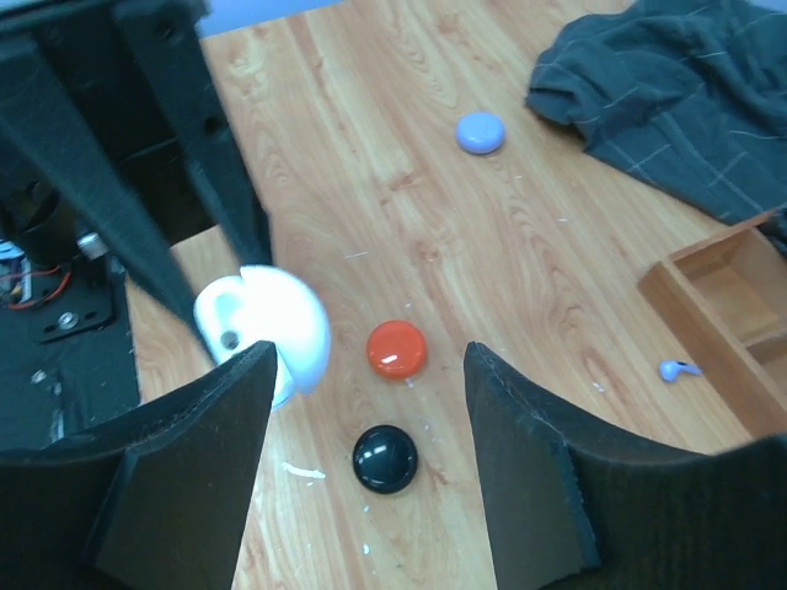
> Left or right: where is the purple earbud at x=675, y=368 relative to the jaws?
From what I can see, right.
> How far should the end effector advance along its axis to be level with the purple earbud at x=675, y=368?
11.7 cm.
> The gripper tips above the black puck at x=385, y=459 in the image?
Yes.
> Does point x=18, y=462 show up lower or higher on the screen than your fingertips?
Point x=18, y=462 is lower in the image.
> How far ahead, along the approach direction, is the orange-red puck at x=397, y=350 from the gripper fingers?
That'd be 13.1 cm.
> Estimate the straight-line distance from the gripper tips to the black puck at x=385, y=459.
The gap is 22.1 cm.
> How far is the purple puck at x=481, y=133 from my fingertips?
39.9 cm away.
